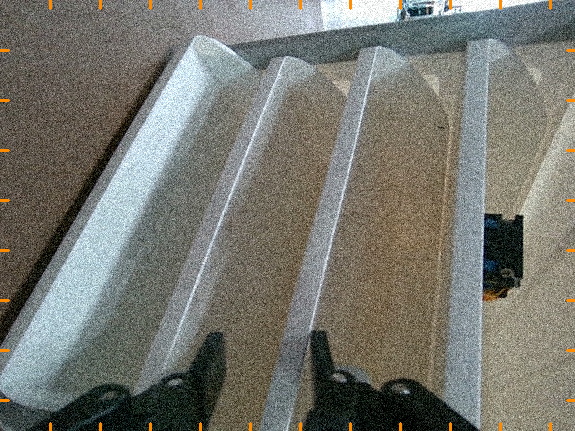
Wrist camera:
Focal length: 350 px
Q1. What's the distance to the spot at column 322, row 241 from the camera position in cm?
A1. 17.6 centimeters

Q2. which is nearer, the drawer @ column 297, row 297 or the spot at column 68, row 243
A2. The drawer @ column 297, row 297

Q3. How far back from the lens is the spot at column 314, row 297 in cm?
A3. 16.2 centimeters

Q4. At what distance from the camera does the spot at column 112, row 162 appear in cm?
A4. 21.8 centimeters

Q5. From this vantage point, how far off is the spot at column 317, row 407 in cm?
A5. 9.6 centimeters

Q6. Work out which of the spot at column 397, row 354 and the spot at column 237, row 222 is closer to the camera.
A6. The spot at column 237, row 222

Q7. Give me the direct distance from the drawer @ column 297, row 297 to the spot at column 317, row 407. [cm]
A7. 6.9 centimeters

